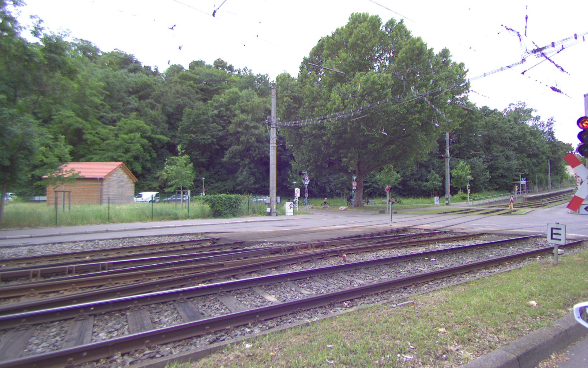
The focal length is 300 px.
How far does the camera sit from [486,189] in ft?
191

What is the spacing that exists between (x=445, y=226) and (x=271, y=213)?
1434 cm

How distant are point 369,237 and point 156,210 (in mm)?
15961

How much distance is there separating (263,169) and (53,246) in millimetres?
49633

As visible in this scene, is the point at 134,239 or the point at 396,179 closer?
the point at 134,239

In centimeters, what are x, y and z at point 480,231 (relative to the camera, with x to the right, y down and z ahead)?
(804, 189, 1312)

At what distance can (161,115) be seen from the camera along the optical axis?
55.3 metres

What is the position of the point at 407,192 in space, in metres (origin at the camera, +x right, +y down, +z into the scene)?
(22.74, 1.18, 61.45)

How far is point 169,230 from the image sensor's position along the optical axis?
13726 millimetres

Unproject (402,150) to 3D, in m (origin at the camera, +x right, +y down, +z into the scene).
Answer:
(12.74, -4.11, 36.30)

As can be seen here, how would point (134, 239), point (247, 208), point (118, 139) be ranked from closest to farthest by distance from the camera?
point (134, 239), point (247, 208), point (118, 139)

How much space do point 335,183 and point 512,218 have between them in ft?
133

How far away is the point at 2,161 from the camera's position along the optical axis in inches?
601

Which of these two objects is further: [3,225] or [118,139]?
[118,139]

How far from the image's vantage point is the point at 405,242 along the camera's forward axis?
10.4m

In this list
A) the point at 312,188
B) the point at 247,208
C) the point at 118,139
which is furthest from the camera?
the point at 312,188

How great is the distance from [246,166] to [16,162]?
3565cm

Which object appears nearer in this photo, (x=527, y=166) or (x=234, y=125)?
(x=234, y=125)

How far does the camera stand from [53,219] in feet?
58.2

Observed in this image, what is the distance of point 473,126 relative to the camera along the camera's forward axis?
59641 millimetres

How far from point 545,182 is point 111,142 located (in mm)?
91577

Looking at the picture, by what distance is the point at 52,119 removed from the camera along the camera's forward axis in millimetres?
45545

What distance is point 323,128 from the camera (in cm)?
3278
